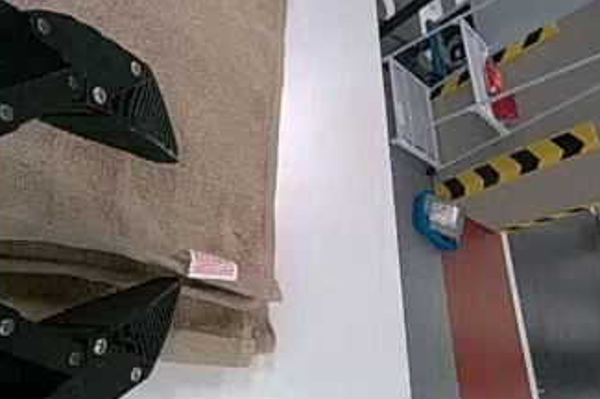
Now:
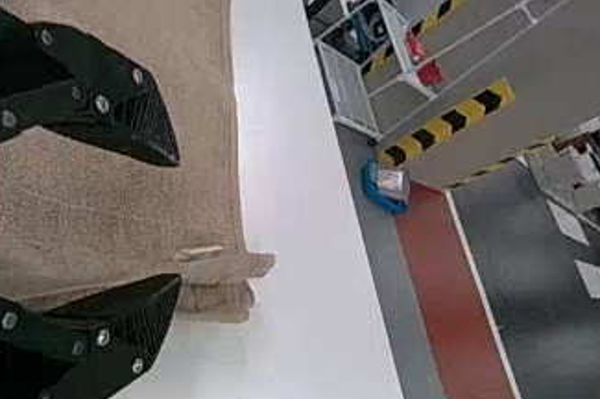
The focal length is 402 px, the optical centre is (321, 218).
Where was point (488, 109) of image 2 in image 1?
[566, 154]
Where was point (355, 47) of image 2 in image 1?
[428, 68]
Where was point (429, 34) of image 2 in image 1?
[510, 64]
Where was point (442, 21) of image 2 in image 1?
[526, 52]
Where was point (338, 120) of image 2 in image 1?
[398, 144]
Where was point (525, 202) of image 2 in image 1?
[588, 255]
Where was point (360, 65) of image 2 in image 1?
[431, 88]
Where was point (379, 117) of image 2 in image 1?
[442, 146]
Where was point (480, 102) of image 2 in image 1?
[559, 145]
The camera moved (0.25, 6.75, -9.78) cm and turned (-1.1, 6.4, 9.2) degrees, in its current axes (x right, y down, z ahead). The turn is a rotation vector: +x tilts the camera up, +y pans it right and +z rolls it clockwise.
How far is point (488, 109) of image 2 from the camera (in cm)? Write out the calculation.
In image 1: (566, 154)
Lens distortion: small
Corrected for the turn = (566, 154) rotated by (1.1, -6.4, -9.2) degrees = (496, 117)
Shift in x = 496 - 488 = 8 px, too small to triangulate
Estimated depth ≈ 199.8 cm
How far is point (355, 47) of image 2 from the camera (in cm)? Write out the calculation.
In image 1: (428, 68)
Lens distortion: small
Corrected for the turn = (428, 68) rotated by (1.1, -6.4, -9.2) degrees = (357, 51)
Shift in y = 51 - 47 = 4 px, too small to triangulate
Estimated depth ≈ 273.2 cm
